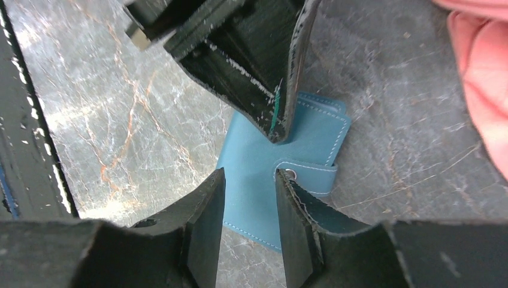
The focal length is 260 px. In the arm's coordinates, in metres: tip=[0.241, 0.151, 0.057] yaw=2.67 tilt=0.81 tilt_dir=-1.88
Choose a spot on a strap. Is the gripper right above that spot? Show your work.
Strap: at (311, 177)
Going straight down, the gripper lands at: (257, 165)
Error right in the image ≈ 0.037 m
Error up in the image ≈ -0.006 m
Image right, in the arm's axes = (cos(yaw), sin(yaw)) = (cos(2.67), sin(2.67)) = (-0.891, 0.454)
Image up, in the arm's axes = (-sin(yaw), cos(yaw)) = (-0.454, -0.891)
Move = error right × image right + error up × image up = 0.037 × (-0.891, 0.454) + (-0.006) × (-0.454, -0.891) = (-0.030, 0.022) m
Goal = tip + move = (0.241, 0.151) + (-0.030, 0.022) = (0.211, 0.173) m
Distance to move = √((-0.030)² + 0.022²) = 0.037 m
Lined up (within 0.02 m)? 0.037 ≥ 0.02, so no
